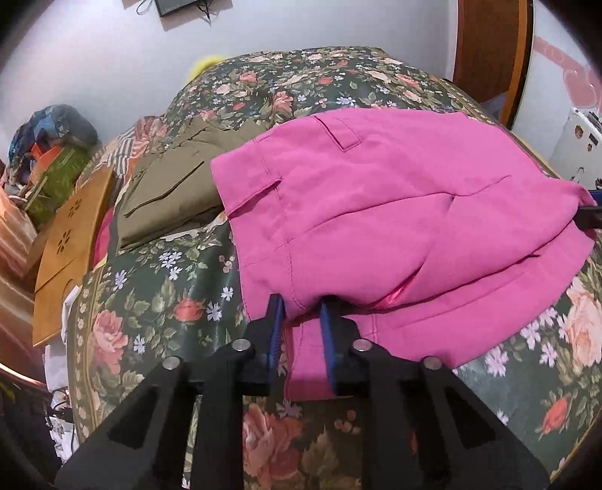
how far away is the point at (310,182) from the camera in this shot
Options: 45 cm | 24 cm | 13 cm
13 cm
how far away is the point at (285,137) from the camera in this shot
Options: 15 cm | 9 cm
15 cm
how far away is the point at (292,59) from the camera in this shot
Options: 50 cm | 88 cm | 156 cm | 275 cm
50 cm
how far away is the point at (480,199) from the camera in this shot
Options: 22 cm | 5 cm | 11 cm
11 cm
